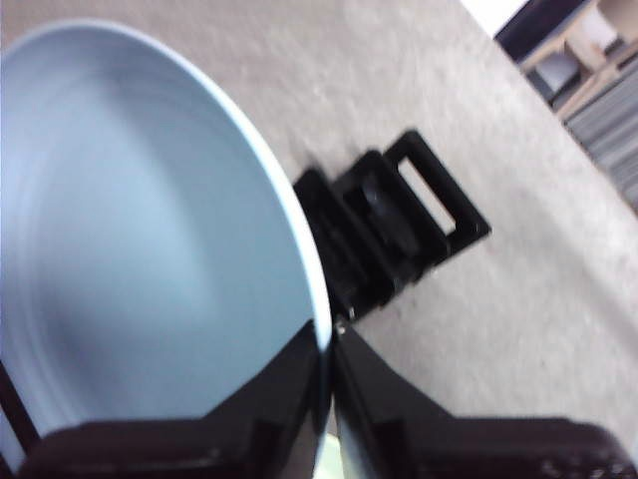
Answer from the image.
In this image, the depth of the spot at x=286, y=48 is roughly 526 mm.
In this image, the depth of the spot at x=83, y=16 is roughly 396 mm.
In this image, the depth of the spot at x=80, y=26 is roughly 153 mm.
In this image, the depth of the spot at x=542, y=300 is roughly 533 mm.
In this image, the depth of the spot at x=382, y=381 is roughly 92 mm.
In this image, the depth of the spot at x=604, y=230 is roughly 727 mm.
